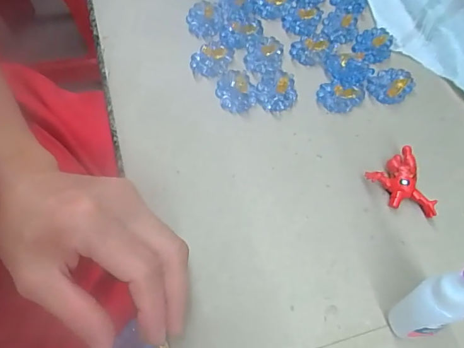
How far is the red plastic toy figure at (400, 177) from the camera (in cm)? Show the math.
Edges: (390, 158), (432, 217)
Physical size ≈ 5.0 cm
Size in the image = sqrt((432 - 390)^2 + (217 - 158)^2) = 72 px
Focal length ≈ 380 px
Distance = focal length * physical size / size in the image = 380 * 5.0 / 72 = 26.4 cm
